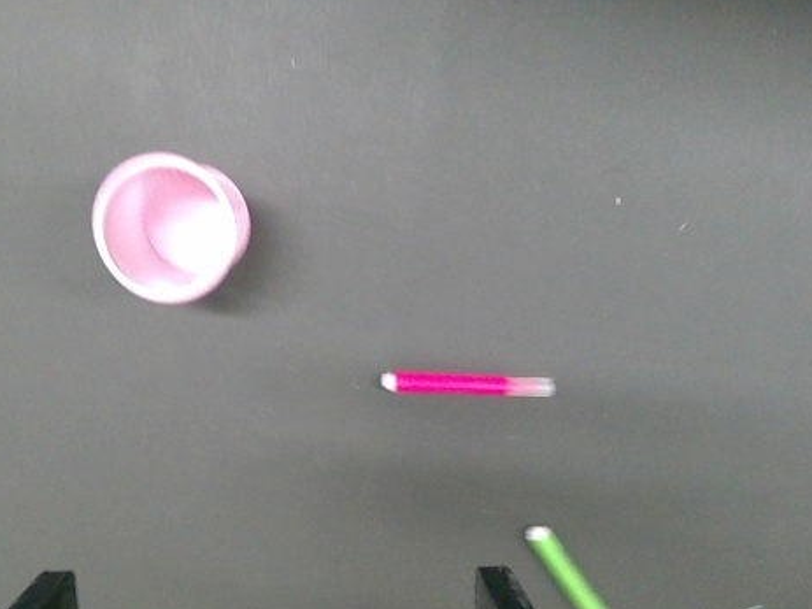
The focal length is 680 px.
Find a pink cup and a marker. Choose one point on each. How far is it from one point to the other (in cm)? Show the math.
Pink cup: pixel (170, 222), depth ≈ 52.1 cm
Marker: pixel (541, 537), depth ≈ 56.9 cm
Difference across the image ≈ 39.4 cm
Depth difference = 56.9 − 52.1 = 4.8 cm
Total distance = √(difference across the image² + depth difference²) = √(39.4² + 4.8²) = 39.7 cm
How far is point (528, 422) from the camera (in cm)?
55.5
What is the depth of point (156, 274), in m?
0.486
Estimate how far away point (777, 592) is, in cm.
58.6
